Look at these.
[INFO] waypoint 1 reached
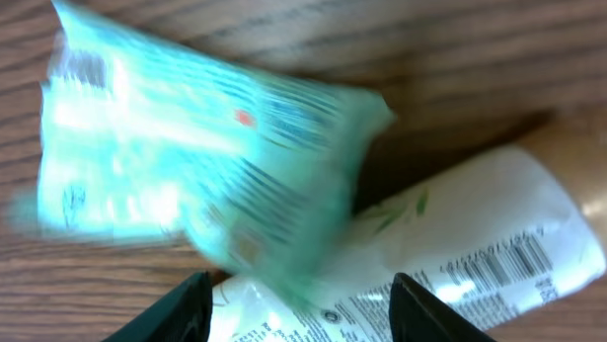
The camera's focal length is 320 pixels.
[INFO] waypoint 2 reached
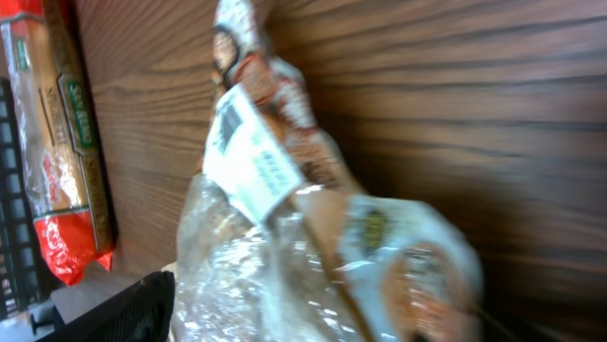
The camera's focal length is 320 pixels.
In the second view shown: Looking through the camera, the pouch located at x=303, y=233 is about 9 cm away.
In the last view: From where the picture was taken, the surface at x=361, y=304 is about 8 cm away.
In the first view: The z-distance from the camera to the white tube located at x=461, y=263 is 10 cm.
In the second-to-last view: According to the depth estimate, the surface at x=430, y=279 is 10 cm from the camera.
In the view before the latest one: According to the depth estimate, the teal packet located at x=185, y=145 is 12 cm from the camera.
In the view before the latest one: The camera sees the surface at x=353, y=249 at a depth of 11 cm.
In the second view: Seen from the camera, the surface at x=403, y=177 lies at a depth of 10 cm.
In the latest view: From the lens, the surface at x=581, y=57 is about 7 cm away.
